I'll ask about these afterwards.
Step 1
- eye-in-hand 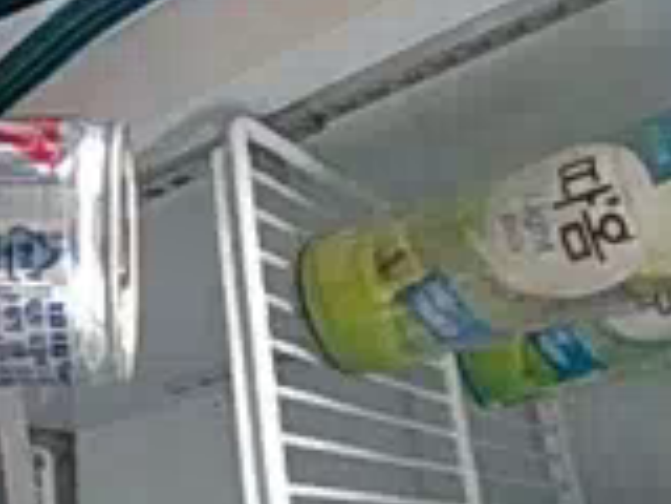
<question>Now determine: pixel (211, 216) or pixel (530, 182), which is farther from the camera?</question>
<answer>pixel (211, 216)</answer>
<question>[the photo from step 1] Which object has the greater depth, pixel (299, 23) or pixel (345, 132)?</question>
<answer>pixel (345, 132)</answer>
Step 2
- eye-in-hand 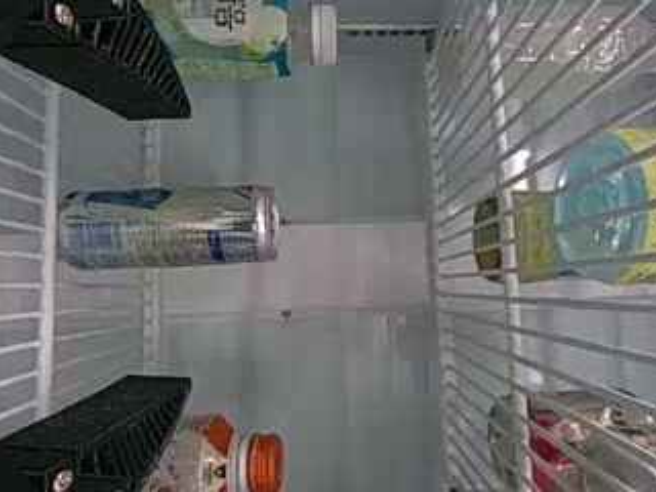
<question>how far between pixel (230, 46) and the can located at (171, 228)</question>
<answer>13.1 cm</answer>
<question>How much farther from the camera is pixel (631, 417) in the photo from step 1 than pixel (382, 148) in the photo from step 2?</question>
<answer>11.8 cm</answer>
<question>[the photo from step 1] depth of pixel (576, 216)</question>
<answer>29.3 cm</answer>
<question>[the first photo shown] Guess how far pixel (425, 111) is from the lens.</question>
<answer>37.7 cm</answer>
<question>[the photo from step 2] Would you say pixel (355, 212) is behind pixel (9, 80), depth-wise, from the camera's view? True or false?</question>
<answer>true</answer>
